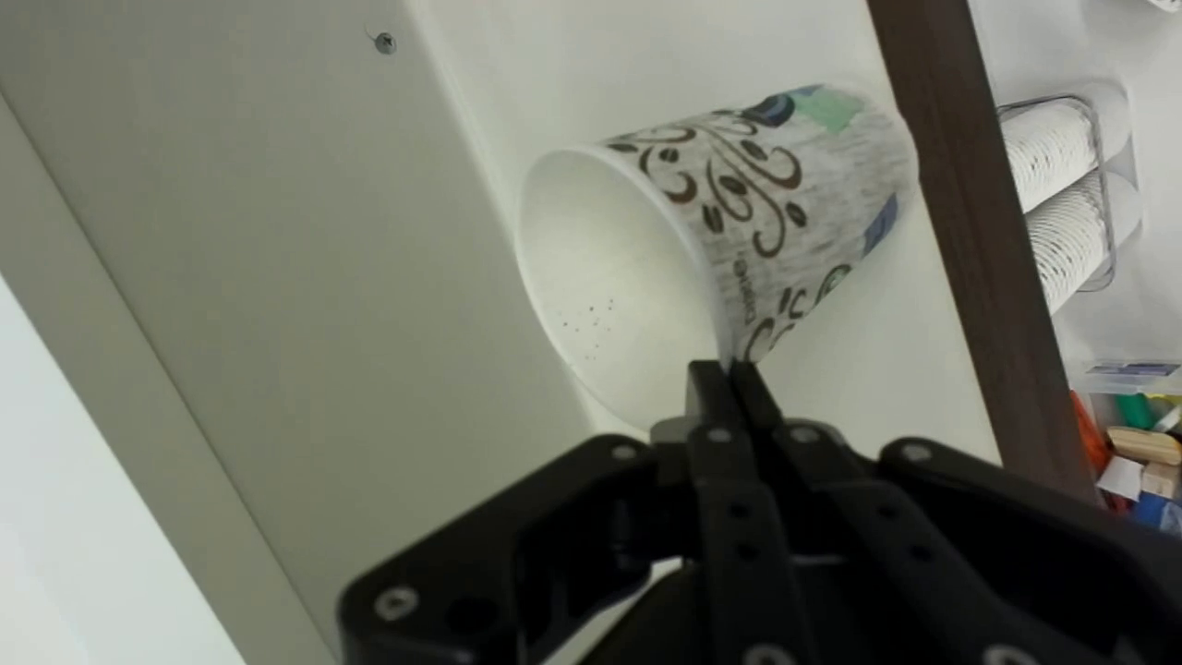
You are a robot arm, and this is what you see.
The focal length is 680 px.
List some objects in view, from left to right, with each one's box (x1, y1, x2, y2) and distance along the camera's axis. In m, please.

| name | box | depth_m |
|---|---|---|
| white paper cup stack | [1002, 83, 1131, 212] | 0.647 |
| white paper cup stack | [1027, 171, 1140, 313] | 0.687 |
| orange plastic object | [1071, 391, 1113, 476] | 0.896 |
| wooden block | [1107, 427, 1182, 466] | 0.862 |
| green plastic object | [1116, 393, 1157, 430] | 0.842 |

